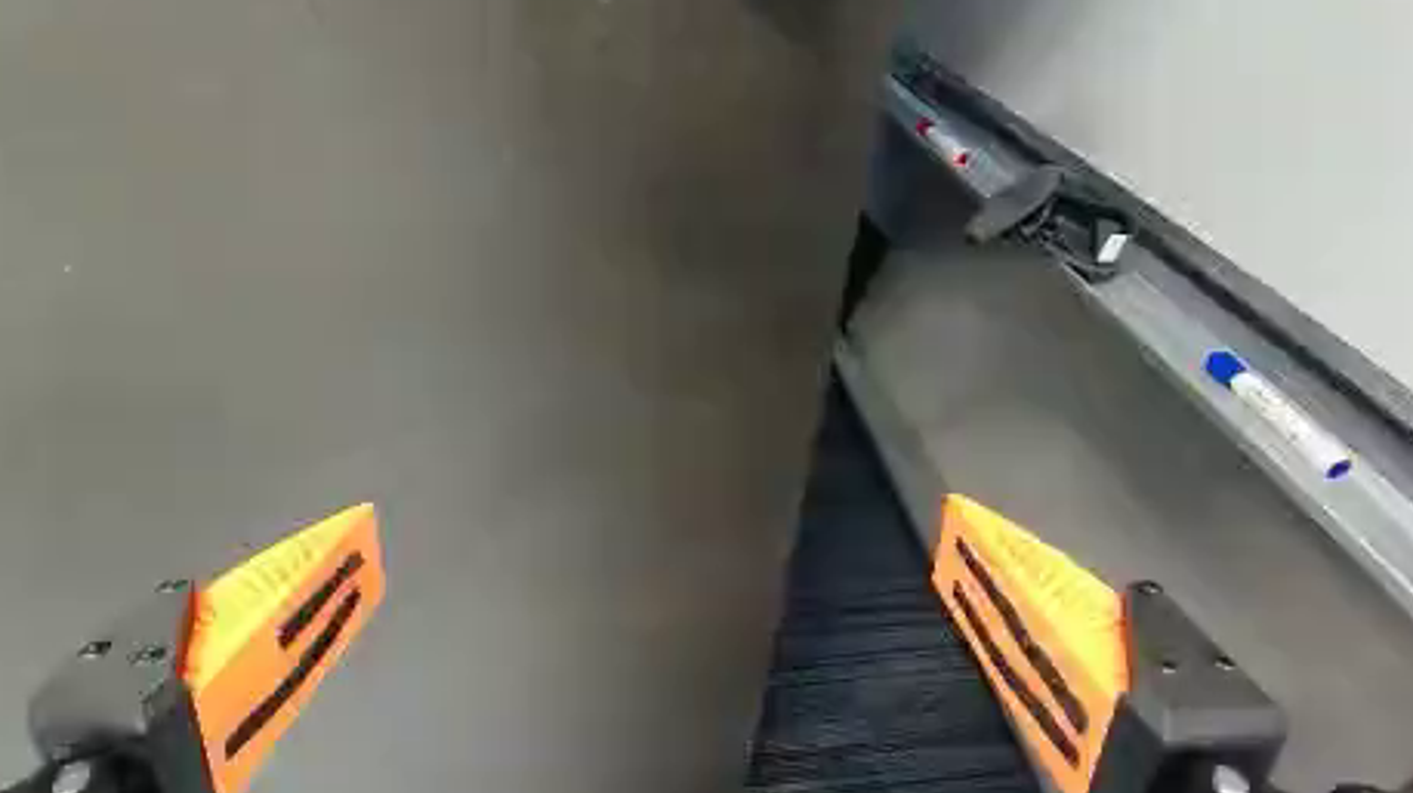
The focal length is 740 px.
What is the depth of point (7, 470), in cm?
25.5
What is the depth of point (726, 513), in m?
0.50
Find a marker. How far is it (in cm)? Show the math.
Position in the image: (1321, 452)
Edges: (1214, 353), (1346, 473)
Apparent size = √((1346 − 1214)² + (473 − 353)²) = 178 px
Physical size ≈ 11.8 cm
Distance from the camera = focal length × physical size ÷ apparent size = 740 × 11.8 ÷ 178 = 49.1 cm
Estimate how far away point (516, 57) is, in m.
0.27
